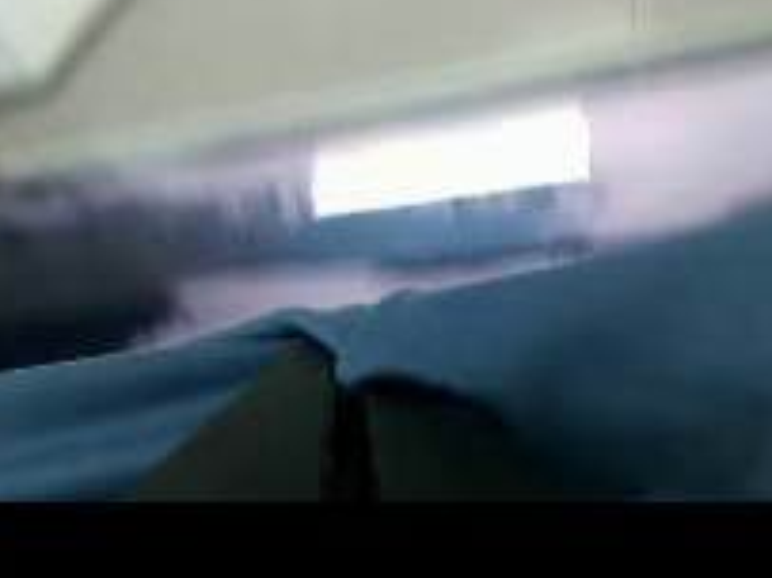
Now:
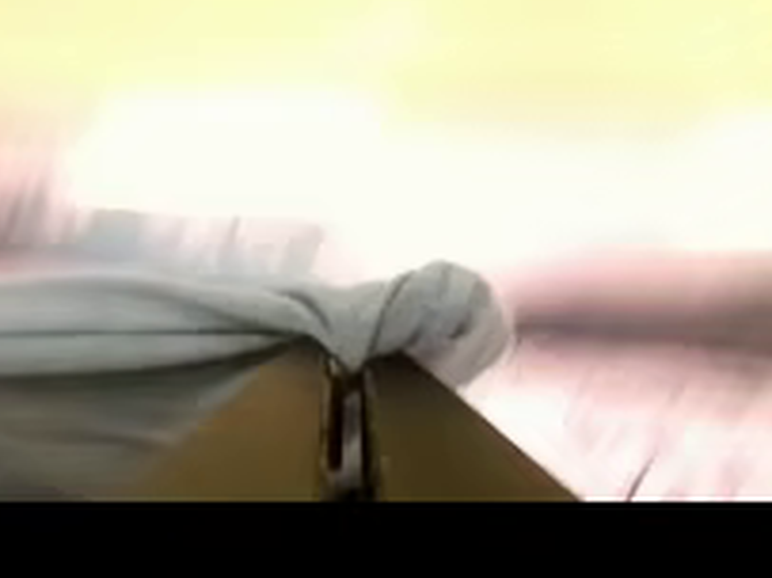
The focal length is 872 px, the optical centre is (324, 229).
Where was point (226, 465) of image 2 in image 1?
on the gripper
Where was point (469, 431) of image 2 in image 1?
on the gripper
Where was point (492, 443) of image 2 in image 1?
on the gripper
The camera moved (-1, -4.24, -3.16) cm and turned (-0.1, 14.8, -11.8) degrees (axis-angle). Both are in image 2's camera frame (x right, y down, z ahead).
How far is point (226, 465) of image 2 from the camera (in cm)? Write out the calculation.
In image 1: it moves with the camera, so can't triangulate
Depth ≈ 12.8 cm
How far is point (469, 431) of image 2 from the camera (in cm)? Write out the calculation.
In image 1: it moves with the camera, so can't triangulate
Depth ≈ 14.1 cm
